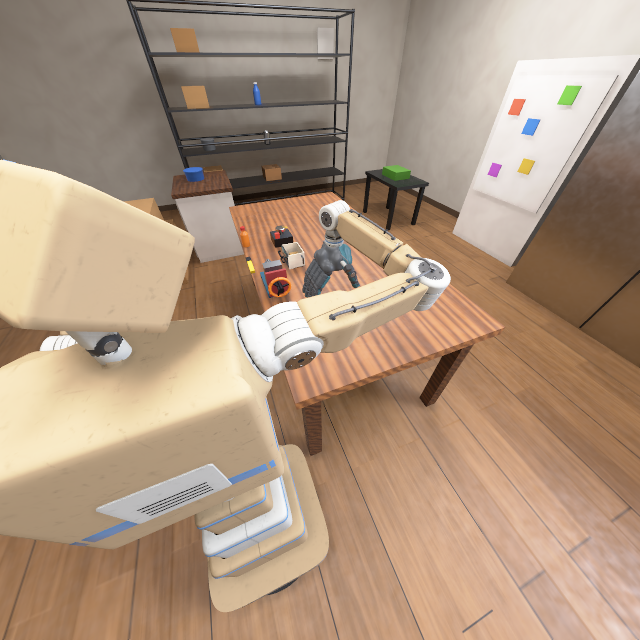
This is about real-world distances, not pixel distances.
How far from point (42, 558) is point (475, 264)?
4058mm

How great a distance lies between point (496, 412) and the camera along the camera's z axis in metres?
1.66

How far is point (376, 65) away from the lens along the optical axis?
4004 millimetres

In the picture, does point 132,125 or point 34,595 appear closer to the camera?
point 34,595

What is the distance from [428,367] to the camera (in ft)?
6.30

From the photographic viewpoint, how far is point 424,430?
1583 mm

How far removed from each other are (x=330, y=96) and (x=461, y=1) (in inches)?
74.11

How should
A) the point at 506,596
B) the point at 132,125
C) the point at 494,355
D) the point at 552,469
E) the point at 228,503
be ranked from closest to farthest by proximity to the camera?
the point at 228,503 < the point at 506,596 < the point at 552,469 < the point at 494,355 < the point at 132,125

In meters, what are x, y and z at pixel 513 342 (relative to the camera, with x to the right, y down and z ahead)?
(1.636, 0.190, 2.089)

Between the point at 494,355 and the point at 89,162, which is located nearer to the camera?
the point at 494,355

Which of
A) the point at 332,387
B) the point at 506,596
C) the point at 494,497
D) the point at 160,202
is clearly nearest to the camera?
the point at 332,387

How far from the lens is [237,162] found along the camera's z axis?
4.18 metres

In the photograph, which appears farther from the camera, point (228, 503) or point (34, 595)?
point (34, 595)

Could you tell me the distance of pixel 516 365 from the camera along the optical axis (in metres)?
1.93

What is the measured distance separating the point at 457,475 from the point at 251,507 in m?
1.27

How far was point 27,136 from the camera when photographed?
3.18 metres

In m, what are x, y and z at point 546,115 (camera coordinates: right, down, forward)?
(2.048, -1.849, 2.235)

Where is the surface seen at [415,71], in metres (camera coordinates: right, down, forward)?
(1.505, -3.917, 3.895)

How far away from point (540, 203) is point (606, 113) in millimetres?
695

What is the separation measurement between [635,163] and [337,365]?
2477 millimetres

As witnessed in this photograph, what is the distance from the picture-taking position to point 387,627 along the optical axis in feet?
3.35

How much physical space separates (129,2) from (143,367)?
4.03 metres

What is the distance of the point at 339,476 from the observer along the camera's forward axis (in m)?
1.41
